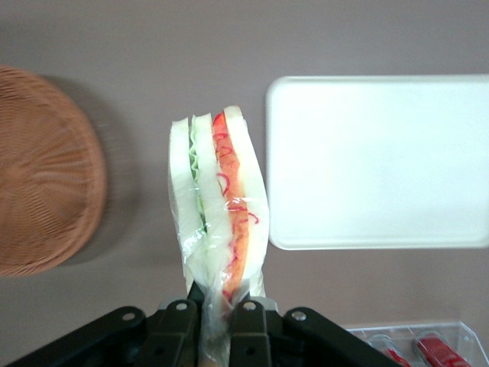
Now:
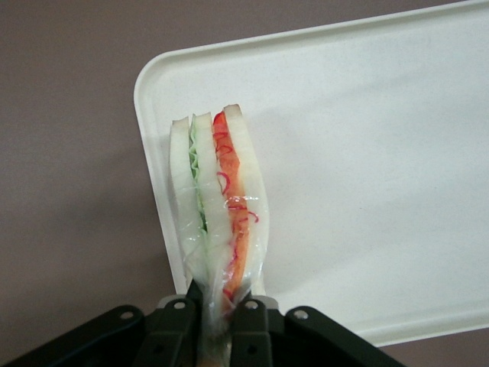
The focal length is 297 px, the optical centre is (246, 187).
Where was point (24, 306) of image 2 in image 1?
hidden
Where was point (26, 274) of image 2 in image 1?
hidden
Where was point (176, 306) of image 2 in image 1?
on the gripper
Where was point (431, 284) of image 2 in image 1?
[400, 220]
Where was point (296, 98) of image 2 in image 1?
[346, 107]
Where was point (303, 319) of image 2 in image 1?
on the gripper
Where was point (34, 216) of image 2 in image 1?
hidden
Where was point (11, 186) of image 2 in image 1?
hidden
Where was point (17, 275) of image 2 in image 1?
hidden
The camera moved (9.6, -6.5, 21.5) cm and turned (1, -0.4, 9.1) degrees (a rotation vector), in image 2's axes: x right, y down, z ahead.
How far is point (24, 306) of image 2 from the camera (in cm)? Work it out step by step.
In image 1: hidden, so can't triangulate
Depth by eye ≈ 25.4 cm
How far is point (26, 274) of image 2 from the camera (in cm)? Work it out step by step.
In image 1: hidden, so can't triangulate
Depth by eye ≈ 25.0 cm
